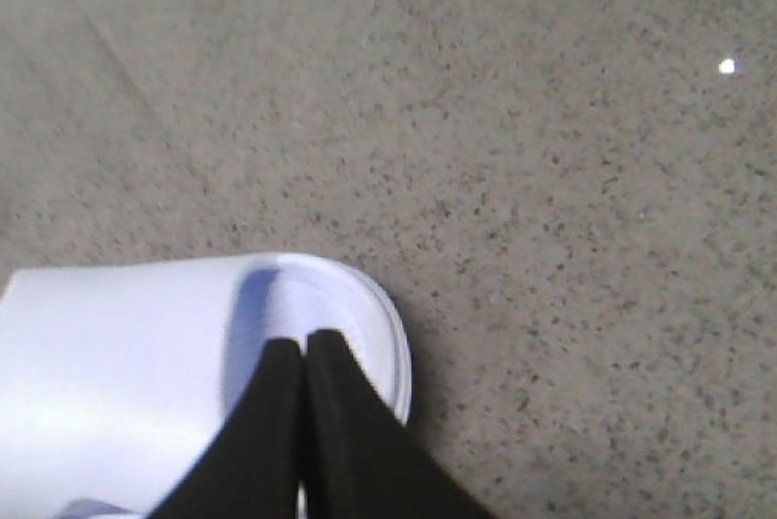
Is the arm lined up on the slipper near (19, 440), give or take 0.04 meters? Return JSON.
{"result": false}

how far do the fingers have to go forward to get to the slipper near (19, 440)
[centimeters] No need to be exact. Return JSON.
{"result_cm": 7}

